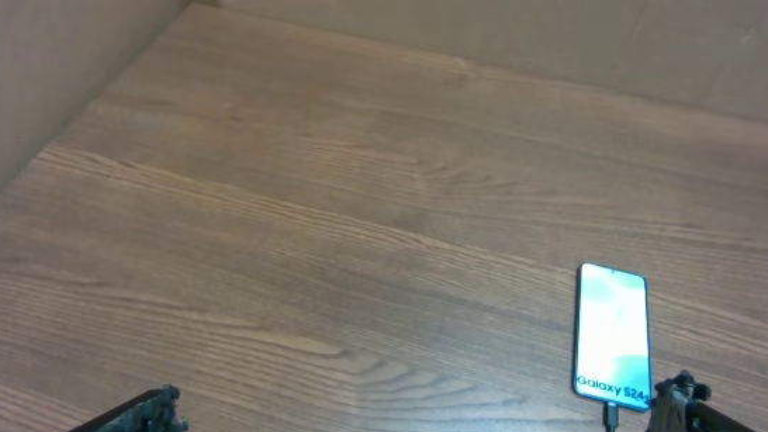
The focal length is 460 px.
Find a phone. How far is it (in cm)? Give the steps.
Pixel: (611, 379)
Opposite edges: (575, 334), (648, 338)
Size in the image = √((648 - 575)² + (338 - 334)²) = 73 px
Actual size ≈ 7.8 cm
Distance = focal length · actual size / size in the image = 460 · 7.8 / 73 = 49.2 cm
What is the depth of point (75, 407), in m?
0.414
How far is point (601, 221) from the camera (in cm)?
57.6
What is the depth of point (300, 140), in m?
0.624
